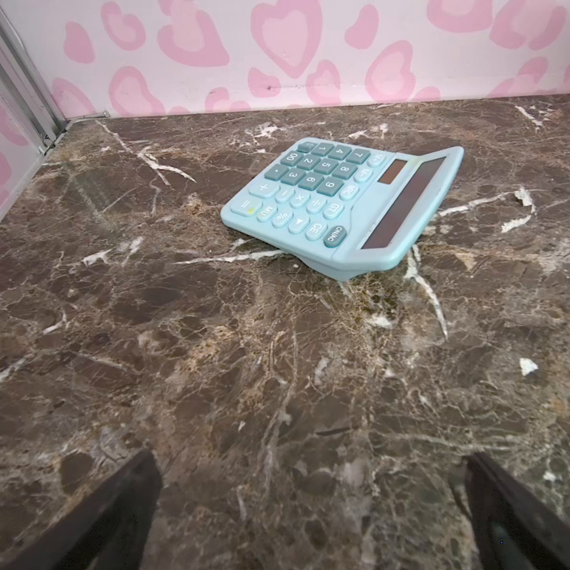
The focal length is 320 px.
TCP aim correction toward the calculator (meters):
right: 0.021, then up: 0.036
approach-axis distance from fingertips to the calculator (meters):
0.155
